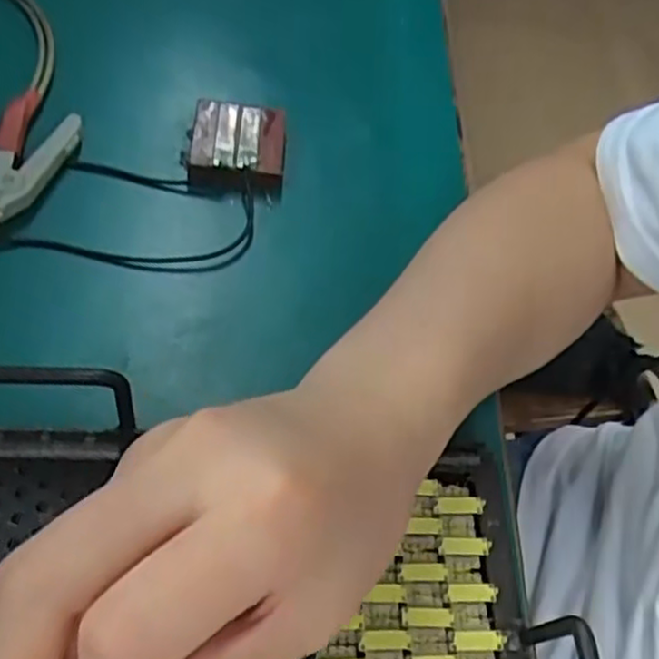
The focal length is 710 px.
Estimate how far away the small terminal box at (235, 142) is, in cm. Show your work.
Endpoints: (184, 152), (285, 152)
Actual size: about 5.3 cm
Apparent size = 285 - 184 = 101 px
Distance = focal length * actual size / apparent size = 710 * 5.3 / 101 = 37.3 cm
